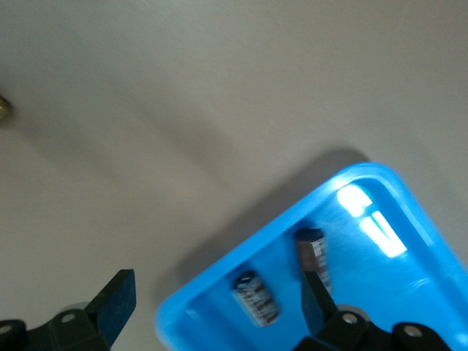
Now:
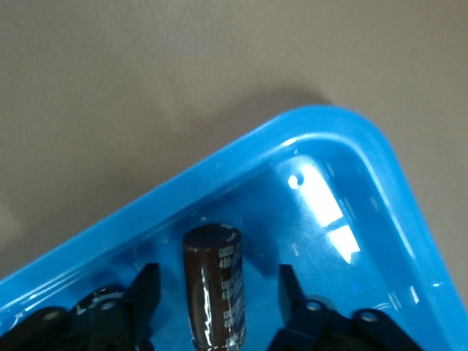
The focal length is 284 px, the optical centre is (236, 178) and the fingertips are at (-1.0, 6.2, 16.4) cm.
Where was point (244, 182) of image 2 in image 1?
[320, 203]
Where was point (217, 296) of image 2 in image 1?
[316, 265]
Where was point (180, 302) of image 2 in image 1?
[290, 276]
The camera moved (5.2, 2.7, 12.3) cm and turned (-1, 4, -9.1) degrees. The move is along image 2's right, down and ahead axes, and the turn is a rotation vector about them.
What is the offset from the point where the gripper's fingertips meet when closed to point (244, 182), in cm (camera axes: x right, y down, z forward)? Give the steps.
Same point in image 1: (320, 203)
Lens distortion: small
Without the rotation = (320, 203) rotated by (1, -4, 9.1) degrees = (294, 209)
Disparity in x = 294 - 244 = 50 px
Pixels from centre = 294 - 236 = 58 px
Depth = (focal length * move right - pixels from centre * move ahead) / disparity = (284 * 5.2 - 58 * 12.3) / 50 = (1476.8 - 713.4) / 50 = 763.4 / 50 = 15.3 cm
Right of the camera = (x - centre x) * depth / focal length = (244 - 236) * 15.3 / 284 = 0.4 cm
Down from the camera = (y - centre y) * depth / focal length = (182 - 178) * 15.3 / 284 = 0.2 cm
Offset = (right, down, depth) - fingertips = (0.4, 0.2, 15.3) - (-1.0, 6.2, 16.4) = (1.4, -6.0, -1.1) cm
Between the fingers? no
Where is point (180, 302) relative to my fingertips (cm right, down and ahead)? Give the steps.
Same point in image 1: (290, 276)
Lens distortion: small
Without the rotation = (290, 276) rotated by (1, -4, 9.1) degrees = (254, 275)
Disparity in x = 254 - 180 = 74 px
Pixels from centre = 254 - 236 = 18 px
Depth = (focal length * move right - pixels from centre * move ahead) / disparity = (284 * 5.2 - 18 * 12.3) / 74 = (1476.8 - 221.4) / 74 = 1255.4 / 74 = 17.0 cm
Right of the camera = (x - centre x) * depth / focal length = (180 - 236) * 17.0 / 284 = -3.4 cm
Down from the camera = (y - centre y) * depth / focal length = (302 - 178) * 17.0 / 284 = 7.4 cm
Offset = (right, down, depth) - fingertips = (-3.4, 7.4, 17.0) - (-1.0, 6.2, 16.4) = (-2.4, 1.2, 0.6) cm
Between the fingers? maybe
